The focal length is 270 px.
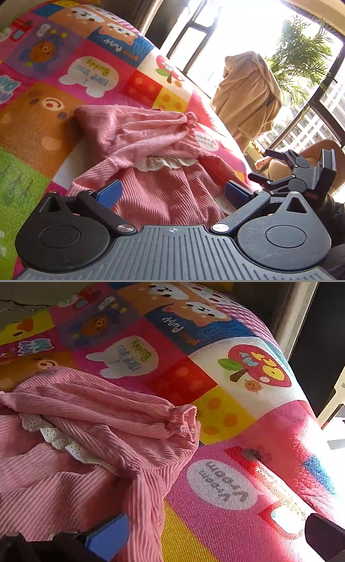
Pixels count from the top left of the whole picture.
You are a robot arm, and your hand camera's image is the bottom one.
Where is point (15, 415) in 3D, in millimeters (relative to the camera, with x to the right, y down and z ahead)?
(-196, -14, 295)

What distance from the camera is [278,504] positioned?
10.88 inches

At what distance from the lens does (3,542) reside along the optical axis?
0.075 meters

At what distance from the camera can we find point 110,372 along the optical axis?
1.660 ft

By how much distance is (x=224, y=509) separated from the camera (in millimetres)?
260

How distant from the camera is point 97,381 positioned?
0.382m

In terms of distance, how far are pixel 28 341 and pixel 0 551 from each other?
70.1cm

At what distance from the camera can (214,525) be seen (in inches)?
9.44

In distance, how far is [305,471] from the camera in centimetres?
33.1

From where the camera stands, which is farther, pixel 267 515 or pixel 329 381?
pixel 329 381

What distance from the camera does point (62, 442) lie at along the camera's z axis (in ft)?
0.884

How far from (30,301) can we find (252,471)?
63.60 inches

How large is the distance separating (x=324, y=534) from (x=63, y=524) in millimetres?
190

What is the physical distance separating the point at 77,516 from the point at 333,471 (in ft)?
1.106

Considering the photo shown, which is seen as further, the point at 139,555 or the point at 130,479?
the point at 130,479

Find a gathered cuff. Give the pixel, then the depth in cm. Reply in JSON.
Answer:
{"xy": [182, 418], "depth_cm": 30.8}

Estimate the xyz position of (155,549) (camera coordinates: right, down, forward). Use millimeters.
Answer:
(-14, 91, 179)

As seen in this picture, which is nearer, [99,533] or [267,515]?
[99,533]
